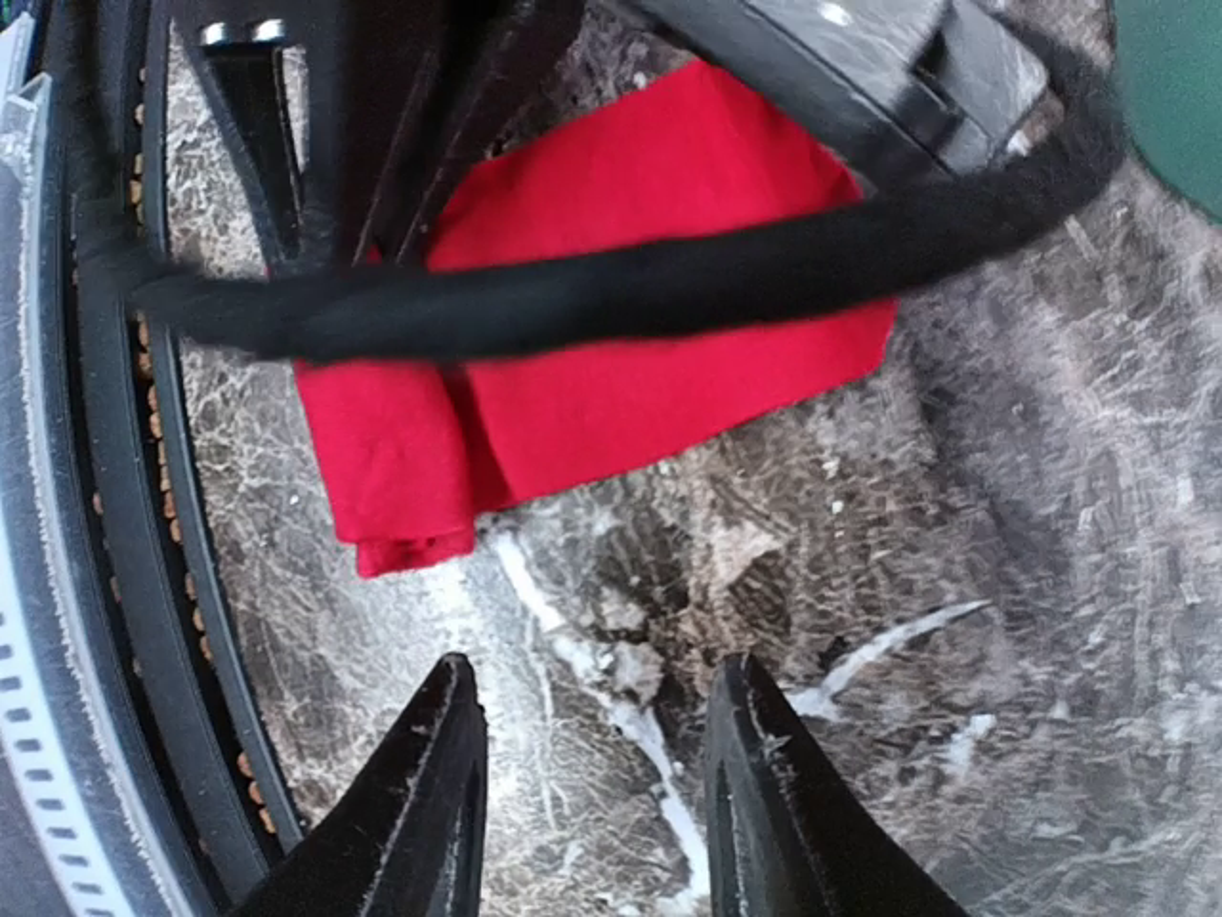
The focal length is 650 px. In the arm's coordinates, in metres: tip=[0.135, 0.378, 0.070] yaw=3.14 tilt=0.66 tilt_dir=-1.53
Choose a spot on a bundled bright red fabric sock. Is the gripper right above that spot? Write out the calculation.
Bundled bright red fabric sock: at (426, 447)
Where the gripper would land: (610, 613)
Error right in the image ≈ -0.035 m
Error up in the image ≈ 0.035 m
Image right, in the arm's axes = (cos(yaw), sin(yaw)) = (cos(3.14), sin(3.14)) = (-1.000, 0.002)
Image up, in the arm's axes = (-sin(yaw), cos(yaw)) = (-0.002, -1.000)
Move = error right · image right + error up · image up = -0.035 · (-1.000, 0.002) + 0.035 · (-0.002, -1.000) = (0.035, -0.035) m
Goal = tip + move = (0.135, 0.378) + (0.035, -0.035) = (0.170, 0.343) m
Distance to move = √(0.035² + (-0.035)²) = 0.049 m
Lined up (within 0.02 m)? 0.049 ≥ 0.02, so no
